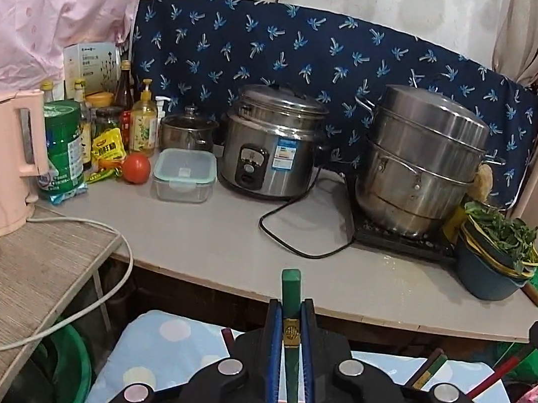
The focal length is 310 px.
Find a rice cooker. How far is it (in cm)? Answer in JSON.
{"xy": [274, 134], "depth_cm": 66.5}
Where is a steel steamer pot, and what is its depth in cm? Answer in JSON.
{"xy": [424, 154], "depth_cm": 57.7}
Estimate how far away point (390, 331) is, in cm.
57.7
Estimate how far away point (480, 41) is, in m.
0.81
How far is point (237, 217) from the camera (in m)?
0.68
